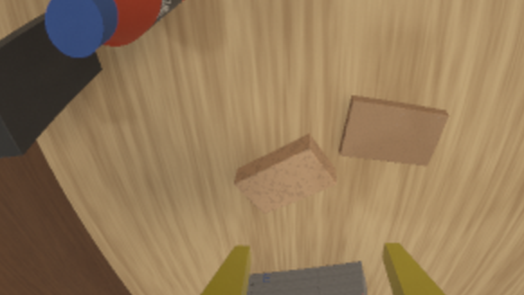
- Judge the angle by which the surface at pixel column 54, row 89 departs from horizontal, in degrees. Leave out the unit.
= 90
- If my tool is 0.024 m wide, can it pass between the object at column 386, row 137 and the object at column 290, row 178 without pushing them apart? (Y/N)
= N
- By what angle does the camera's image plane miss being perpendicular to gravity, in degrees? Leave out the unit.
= 39
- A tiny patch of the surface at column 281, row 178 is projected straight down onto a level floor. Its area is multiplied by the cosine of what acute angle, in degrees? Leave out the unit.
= 0
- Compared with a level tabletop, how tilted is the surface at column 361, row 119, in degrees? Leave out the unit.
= 1
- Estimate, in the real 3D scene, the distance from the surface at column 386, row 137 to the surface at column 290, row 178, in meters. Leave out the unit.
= 0.081
